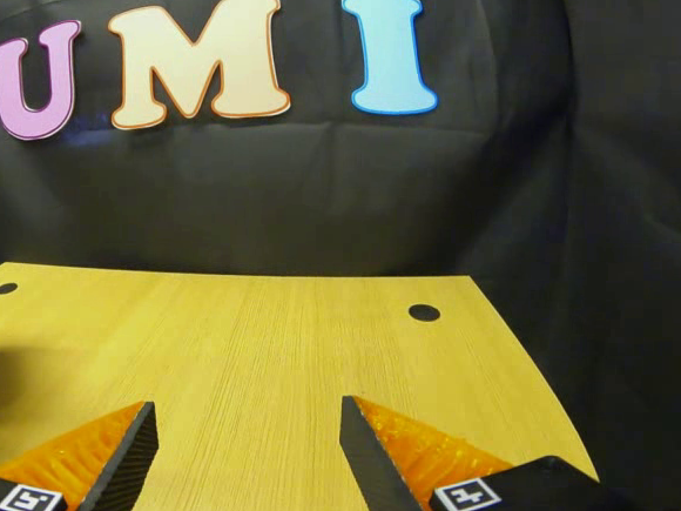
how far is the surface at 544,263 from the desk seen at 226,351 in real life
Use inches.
That's roughly 28.1 in.

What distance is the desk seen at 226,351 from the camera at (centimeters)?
Approximately 47.9 cm.

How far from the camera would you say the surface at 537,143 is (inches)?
Roughly 27.7 in from the viewpoint.

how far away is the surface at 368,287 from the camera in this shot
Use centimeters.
I'd estimate 69.7 cm.

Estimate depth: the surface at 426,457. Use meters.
It's about 0.104 m away.

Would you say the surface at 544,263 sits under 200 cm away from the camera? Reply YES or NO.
YES

